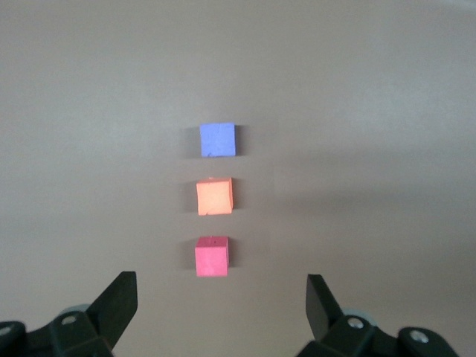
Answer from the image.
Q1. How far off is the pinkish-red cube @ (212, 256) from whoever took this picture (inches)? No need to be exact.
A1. The depth is 22 in.

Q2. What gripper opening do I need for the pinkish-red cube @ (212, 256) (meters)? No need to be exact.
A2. Around 0.06 m, I'd say.

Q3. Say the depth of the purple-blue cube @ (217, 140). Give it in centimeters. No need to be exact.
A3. It's 52 cm away.

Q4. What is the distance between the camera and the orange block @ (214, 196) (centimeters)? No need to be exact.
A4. 53 cm or so.

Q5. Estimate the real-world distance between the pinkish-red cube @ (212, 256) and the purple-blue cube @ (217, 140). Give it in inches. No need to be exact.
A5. Roughly 9 in.

